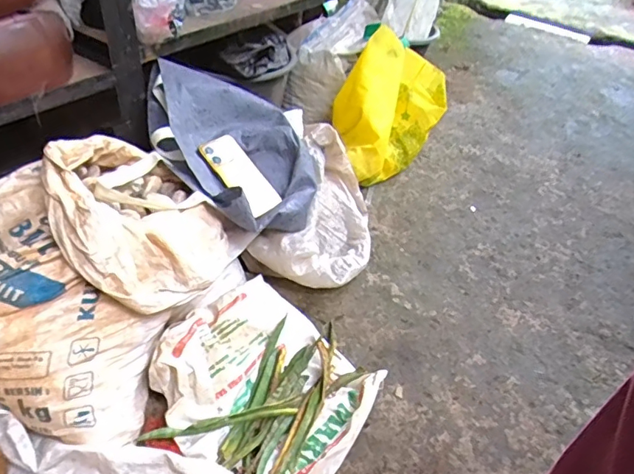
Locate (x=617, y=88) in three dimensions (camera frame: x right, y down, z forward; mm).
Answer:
(900, -445, 1480)

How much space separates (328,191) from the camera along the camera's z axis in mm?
986

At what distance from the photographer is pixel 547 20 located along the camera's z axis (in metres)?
1.874

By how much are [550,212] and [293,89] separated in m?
0.670

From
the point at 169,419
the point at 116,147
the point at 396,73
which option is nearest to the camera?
the point at 169,419

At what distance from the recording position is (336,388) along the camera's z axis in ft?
2.498

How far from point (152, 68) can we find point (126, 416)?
594 mm

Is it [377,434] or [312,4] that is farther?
[312,4]

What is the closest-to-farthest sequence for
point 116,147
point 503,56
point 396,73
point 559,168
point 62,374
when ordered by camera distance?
point 62,374 < point 116,147 < point 396,73 < point 559,168 < point 503,56

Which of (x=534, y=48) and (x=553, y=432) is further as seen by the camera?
(x=534, y=48)

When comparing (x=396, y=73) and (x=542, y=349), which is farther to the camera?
(x=396, y=73)

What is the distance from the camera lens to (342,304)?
902mm

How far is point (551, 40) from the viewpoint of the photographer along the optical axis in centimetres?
177.5

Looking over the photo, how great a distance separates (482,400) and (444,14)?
1582 mm

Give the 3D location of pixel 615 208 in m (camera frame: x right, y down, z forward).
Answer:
(0.676, -0.064, 1.117)

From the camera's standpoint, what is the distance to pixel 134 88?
87.6cm

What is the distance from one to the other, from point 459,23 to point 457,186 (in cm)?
93.9

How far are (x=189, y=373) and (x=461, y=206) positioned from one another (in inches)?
27.90

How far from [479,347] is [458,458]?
20.4 centimetres

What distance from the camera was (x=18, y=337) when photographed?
23.33 inches

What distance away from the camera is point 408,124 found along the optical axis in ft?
3.726

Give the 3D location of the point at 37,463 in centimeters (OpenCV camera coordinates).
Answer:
(-35.0, 28.5, 62.1)

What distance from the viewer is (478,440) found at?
0.729 metres
